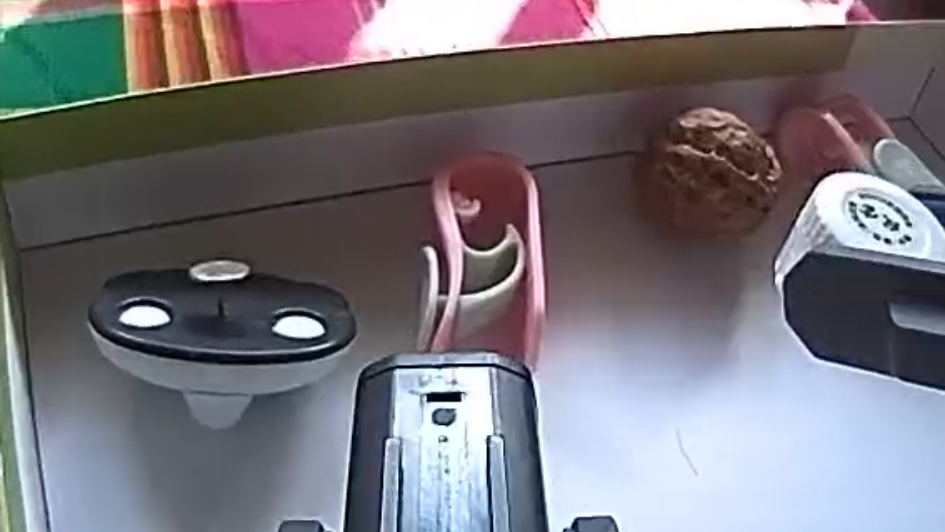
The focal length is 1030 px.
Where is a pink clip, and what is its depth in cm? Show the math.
Location: (487, 264)
Edge pixels: (423, 256), (542, 261)
Size in pixels = √((542 − 423)² + (261 − 256)²) = 119 px
True size ≈ 2.2 cm
Depth = focal length × true size / size in pixels = 1030 × 2.2 / 119 = 19.0 cm
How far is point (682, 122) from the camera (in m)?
0.214
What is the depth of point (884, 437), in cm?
19.8
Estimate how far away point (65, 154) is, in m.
0.185
